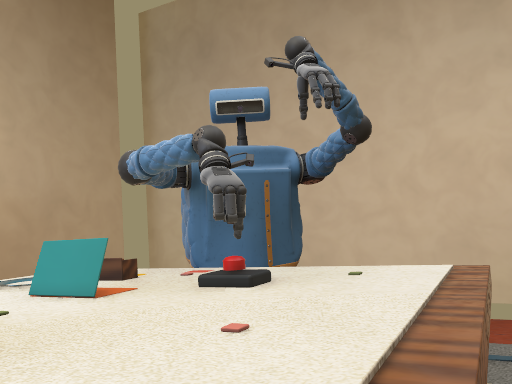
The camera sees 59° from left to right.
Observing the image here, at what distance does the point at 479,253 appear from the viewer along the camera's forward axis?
438.0 cm

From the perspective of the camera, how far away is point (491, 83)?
172.51 inches

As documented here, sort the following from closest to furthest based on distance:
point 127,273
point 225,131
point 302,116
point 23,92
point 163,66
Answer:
point 127,273
point 302,116
point 23,92
point 225,131
point 163,66

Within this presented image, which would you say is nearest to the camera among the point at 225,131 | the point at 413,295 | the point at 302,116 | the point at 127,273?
the point at 413,295

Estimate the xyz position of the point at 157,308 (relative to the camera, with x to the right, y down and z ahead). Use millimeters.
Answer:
(-144, 170, 666)

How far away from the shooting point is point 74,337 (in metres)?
0.510

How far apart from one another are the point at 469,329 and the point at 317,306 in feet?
0.636

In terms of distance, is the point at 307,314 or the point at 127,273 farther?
the point at 127,273

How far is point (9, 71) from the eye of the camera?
14.179 ft

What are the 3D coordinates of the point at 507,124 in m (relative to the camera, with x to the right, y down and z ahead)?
(2.379, -0.639, 4.307)

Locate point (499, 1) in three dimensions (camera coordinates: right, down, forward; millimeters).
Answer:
(2339, -1830, 4374)

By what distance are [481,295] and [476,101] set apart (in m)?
4.324

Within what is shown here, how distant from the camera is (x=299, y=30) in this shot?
5342 mm

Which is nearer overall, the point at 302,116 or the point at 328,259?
the point at 302,116

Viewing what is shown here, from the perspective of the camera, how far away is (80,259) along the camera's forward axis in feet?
2.818

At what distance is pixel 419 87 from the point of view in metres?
4.690

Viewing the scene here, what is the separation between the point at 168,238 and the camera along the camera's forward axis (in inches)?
241.53

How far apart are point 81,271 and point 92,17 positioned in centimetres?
522.0

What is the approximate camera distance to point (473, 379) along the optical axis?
33.0cm

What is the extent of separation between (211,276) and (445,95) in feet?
14.285

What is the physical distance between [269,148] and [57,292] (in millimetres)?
888

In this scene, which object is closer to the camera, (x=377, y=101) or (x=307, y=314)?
(x=307, y=314)

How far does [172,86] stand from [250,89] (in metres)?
4.936
